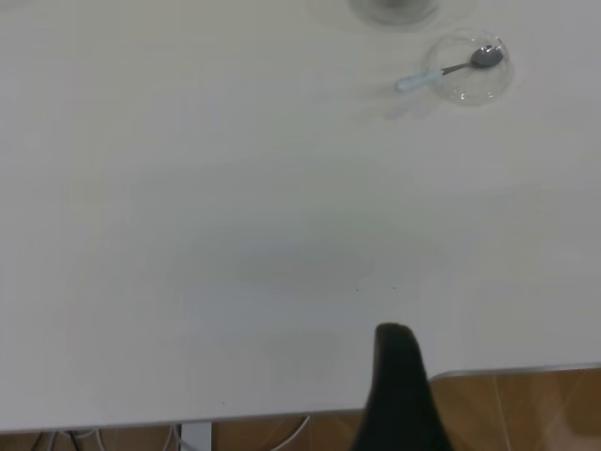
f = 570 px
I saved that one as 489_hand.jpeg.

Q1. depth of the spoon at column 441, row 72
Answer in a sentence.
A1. From where the picture was taken, the spoon at column 441, row 72 is about 580 mm away.

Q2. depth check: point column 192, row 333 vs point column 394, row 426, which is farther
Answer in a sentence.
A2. Depth comparison of point column 192, row 333 and point column 394, row 426: the farther is point column 192, row 333.

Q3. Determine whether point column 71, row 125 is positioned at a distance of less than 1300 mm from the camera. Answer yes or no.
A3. yes

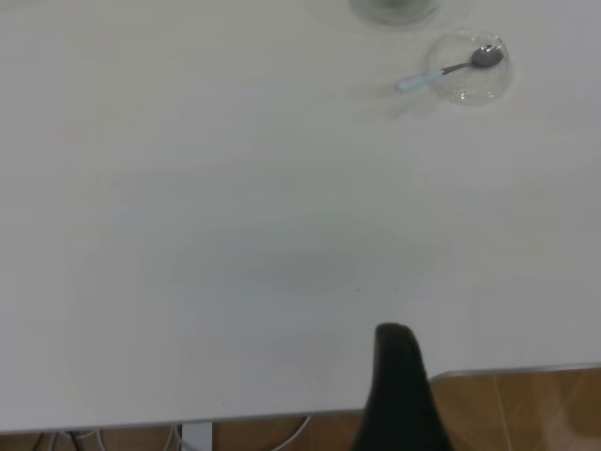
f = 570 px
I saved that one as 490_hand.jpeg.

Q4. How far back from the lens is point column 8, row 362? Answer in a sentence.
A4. Point column 8, row 362 lies at roughly 466 mm from the camera.

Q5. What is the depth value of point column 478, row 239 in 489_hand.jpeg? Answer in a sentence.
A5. The distance between the camera and point column 478, row 239 in 489_hand.jpeg comes out to 510 mm.

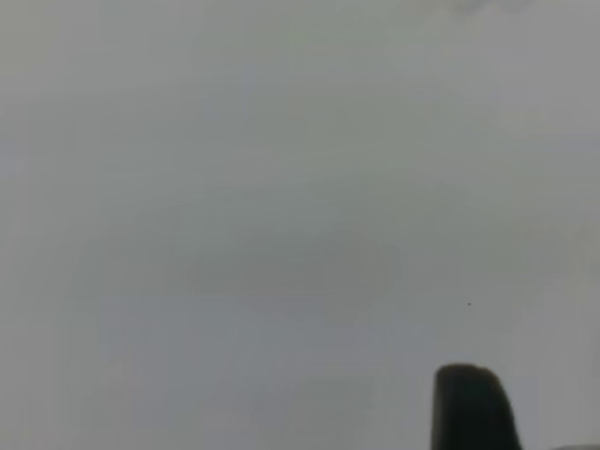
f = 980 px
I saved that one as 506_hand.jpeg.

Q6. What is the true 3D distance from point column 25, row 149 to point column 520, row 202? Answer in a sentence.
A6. Point column 520, row 202 lies at a distance from point column 25, row 149 of about 263 mm.

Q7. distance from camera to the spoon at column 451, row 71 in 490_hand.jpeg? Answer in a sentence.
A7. The estimated depth of the spoon at column 451, row 71 in 490_hand.jpeg from the camera is 584 mm.

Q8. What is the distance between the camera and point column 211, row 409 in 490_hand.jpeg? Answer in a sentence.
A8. The range from the camera to point column 211, row 409 in 490_hand.jpeg is 450 mm.

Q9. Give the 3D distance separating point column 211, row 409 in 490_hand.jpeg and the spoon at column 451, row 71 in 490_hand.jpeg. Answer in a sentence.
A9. Taking depth into account, point column 211, row 409 in 490_hand.jpeg and the spoon at column 451, row 71 in 490_hand.jpeg are 396 mm apart.

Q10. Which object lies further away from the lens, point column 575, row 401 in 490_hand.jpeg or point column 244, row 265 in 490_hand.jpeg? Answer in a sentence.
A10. Of the two, point column 575, row 401 in 490_hand.jpeg and point column 244, row 265 in 490_hand.jpeg, the farther is point column 575, row 401 in 490_hand.jpeg.

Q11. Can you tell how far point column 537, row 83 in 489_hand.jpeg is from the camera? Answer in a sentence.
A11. Measured from the camera, point column 537, row 83 in 489_hand.jpeg is 580 mm away.

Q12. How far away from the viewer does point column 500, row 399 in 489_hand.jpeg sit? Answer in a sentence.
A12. The camera sees point column 500, row 399 in 489_hand.jpeg at a depth of 1221 mm.

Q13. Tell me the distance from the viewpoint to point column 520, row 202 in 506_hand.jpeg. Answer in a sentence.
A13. In camera coordinates, point column 520, row 202 in 506_hand.jpeg has a depth of 512 mm.

